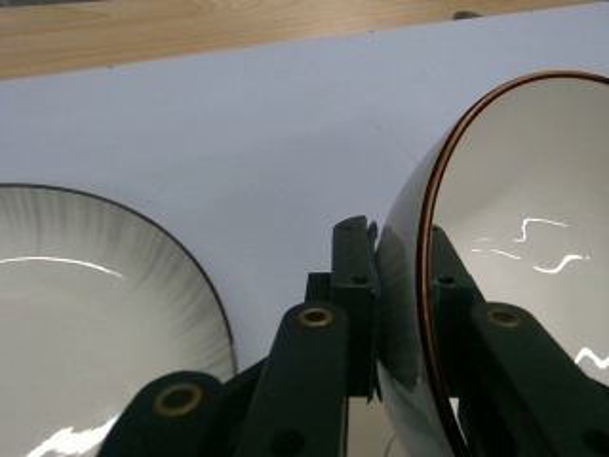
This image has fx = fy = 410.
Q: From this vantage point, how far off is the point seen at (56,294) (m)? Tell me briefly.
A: The depth is 0.19 meters.
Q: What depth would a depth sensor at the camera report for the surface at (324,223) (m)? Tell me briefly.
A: Close to 0.24 meters.
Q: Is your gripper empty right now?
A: No, it isn't.
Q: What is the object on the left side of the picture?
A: It is a shiny, pale plate with a thin dark rim.
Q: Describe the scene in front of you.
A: Your dark gripper is holding the edge of a shiny white bowl with a brown rim on the right. A pale plate with a dark rim sits to the left on a light bluish-white surface. A strip of light wood is visible along the top.
